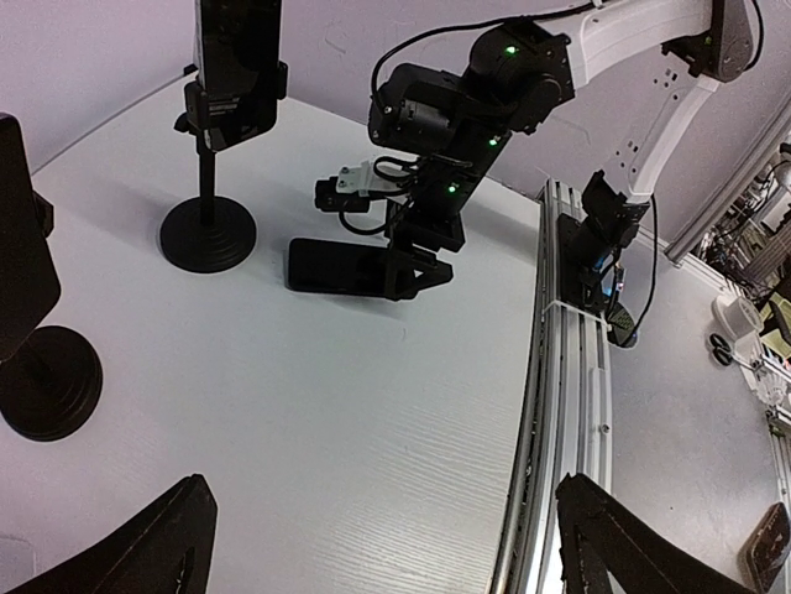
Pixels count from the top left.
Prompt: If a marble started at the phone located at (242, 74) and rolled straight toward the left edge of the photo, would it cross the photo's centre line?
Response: No

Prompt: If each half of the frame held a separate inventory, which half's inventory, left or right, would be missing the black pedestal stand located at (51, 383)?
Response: Right

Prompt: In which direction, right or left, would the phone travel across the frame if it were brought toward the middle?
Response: Right

